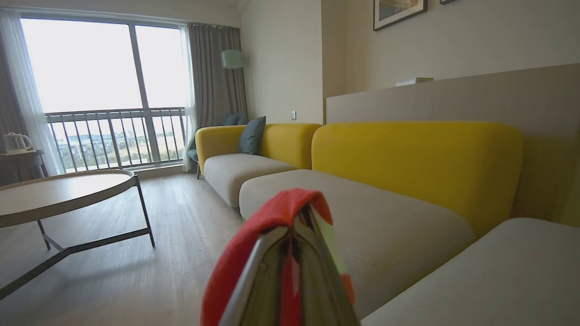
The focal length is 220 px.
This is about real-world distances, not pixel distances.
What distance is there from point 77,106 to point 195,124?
138.3 centimetres

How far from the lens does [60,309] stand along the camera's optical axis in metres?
0.862

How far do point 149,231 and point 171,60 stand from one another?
8.874 ft

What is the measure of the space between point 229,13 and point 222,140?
6.485 feet

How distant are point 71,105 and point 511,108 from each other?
13.119 feet

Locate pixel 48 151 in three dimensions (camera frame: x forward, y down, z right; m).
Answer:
(2.464, -0.131, -2.767)

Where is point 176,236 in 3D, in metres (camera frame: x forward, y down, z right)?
(1.422, 0.471, -0.718)

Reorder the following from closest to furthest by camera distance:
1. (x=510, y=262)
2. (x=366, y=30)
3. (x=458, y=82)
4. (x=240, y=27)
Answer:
(x=510, y=262) → (x=458, y=82) → (x=366, y=30) → (x=240, y=27)

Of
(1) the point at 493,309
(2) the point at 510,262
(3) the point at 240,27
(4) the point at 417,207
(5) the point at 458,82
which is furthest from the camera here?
(3) the point at 240,27

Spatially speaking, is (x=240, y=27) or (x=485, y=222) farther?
(x=240, y=27)

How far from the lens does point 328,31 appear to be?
192.3cm

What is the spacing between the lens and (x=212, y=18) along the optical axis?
3.047m

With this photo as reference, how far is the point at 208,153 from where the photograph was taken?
249.2cm

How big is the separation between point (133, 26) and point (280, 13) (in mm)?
1965

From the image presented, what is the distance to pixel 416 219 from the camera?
2.380ft

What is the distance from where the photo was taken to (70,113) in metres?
2.631

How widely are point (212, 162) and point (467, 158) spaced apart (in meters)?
1.886

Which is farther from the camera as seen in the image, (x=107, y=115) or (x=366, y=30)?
(x=107, y=115)

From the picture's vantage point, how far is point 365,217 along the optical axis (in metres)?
0.767

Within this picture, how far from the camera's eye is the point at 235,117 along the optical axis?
3121mm

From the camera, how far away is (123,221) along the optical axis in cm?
163.8

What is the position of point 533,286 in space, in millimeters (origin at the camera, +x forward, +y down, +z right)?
(405, 240, 469)

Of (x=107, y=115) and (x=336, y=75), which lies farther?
(x=107, y=115)
